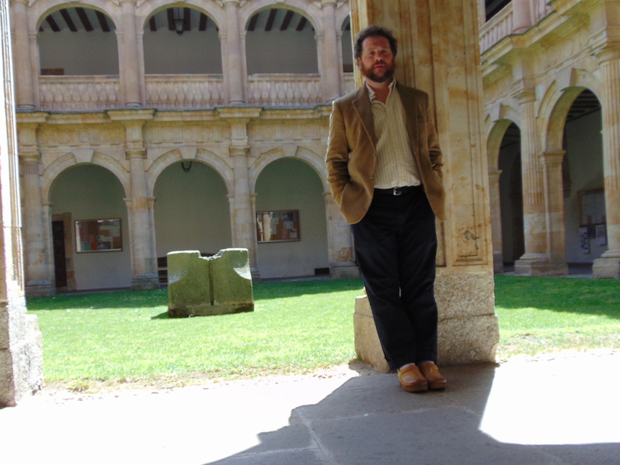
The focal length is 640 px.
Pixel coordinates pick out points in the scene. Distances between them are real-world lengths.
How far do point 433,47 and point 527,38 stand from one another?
432 inches

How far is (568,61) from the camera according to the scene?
12736 millimetres

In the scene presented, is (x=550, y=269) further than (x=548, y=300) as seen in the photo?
Yes

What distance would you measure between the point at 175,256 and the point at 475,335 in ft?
21.6

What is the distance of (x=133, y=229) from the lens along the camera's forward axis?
56.5ft

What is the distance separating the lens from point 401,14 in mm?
3773

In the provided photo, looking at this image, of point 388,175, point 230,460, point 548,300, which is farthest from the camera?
point 548,300

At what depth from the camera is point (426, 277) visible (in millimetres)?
3168

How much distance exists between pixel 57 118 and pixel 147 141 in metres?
2.33

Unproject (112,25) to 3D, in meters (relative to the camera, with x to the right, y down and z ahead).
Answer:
(-5.98, -6.25, 19.58)

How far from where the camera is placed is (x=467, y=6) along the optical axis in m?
3.86

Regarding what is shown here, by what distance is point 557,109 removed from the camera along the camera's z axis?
13.5 metres

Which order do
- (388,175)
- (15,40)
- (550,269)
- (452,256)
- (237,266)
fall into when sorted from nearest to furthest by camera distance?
(388,175) < (452,256) < (237,266) < (550,269) < (15,40)

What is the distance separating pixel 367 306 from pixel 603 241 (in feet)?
52.6

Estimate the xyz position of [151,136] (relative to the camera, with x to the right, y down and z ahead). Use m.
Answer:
(-4.29, -2.60, 17.40)

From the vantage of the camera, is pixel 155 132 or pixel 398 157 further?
pixel 155 132

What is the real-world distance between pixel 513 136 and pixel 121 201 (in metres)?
12.6

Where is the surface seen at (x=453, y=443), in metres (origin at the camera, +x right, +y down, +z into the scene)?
(0.49, 0.72, 2.17)

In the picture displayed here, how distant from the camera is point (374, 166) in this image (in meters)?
3.11

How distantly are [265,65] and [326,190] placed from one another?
518cm

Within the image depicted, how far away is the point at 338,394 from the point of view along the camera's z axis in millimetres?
3075

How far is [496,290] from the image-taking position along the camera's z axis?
993 cm

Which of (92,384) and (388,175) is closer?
(388,175)
